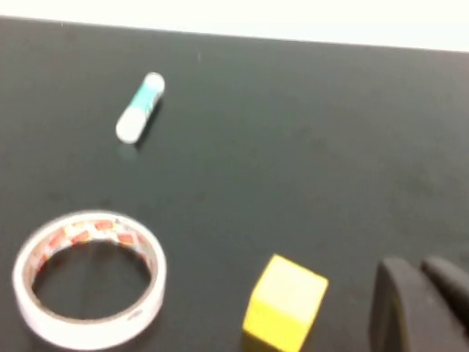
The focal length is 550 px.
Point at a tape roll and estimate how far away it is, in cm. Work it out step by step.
Position in the image: (79, 335)
Opposite edges: (13, 280), (165, 280)
Size in the image = 165 − 13 = 152 px
Real size ≈ 9.2 cm
Depth = focal length × real size ÷ size in the image = 550 × 9.2 ÷ 152 = 33.3 cm
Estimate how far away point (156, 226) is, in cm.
40.6
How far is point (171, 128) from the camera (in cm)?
50.4
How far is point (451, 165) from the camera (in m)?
0.494
